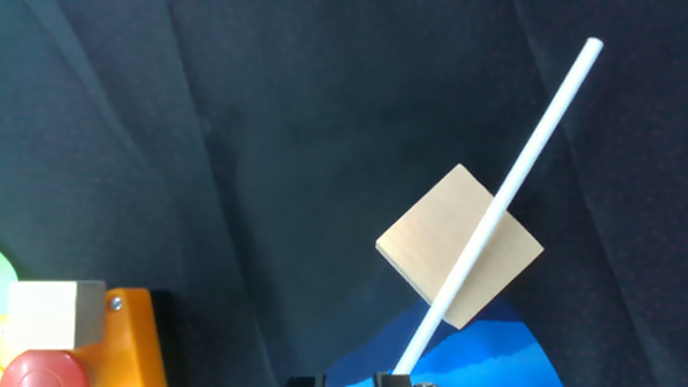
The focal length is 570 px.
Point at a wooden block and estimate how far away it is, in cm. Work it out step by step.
Location: (56, 309)
Endpoints: (55, 281), (55, 349)
Span in pixels = 349 − 281 = 68 px
True span ≈ 2.9 cm
Distance = focal length × true span / span in pixels = 570 × 2.9 / 68 = 24.3 cm
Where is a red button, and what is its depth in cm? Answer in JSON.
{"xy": [45, 379], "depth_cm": 25.3}
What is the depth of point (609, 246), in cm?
34.0
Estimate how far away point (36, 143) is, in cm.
35.1
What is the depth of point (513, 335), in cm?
33.5
